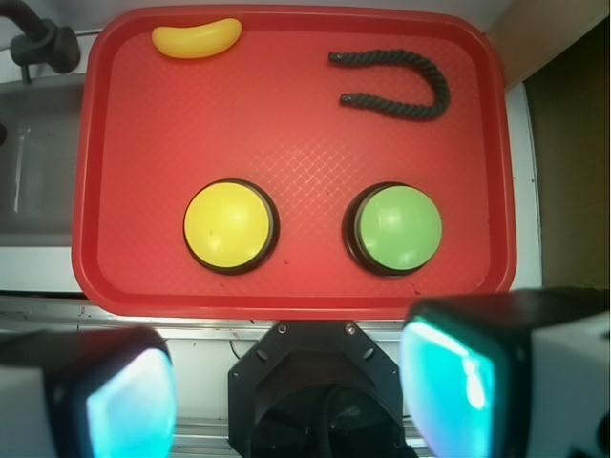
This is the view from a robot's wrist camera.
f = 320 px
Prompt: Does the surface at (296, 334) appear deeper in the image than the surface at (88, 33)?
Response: nope

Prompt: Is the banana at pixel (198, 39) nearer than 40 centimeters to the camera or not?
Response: yep

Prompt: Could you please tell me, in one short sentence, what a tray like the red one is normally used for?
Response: It is normally used for carrying or holding items such as food and dishes.

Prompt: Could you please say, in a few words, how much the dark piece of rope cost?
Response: Sorry, the photo can't show that.

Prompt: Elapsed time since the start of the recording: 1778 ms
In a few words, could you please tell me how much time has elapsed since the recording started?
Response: 1778 ms

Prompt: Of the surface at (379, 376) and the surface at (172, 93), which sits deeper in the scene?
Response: the surface at (172, 93)

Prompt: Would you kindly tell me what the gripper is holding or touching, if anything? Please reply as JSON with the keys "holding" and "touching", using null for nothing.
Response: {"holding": null, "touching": null}

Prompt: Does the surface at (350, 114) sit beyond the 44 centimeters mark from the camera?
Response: nope

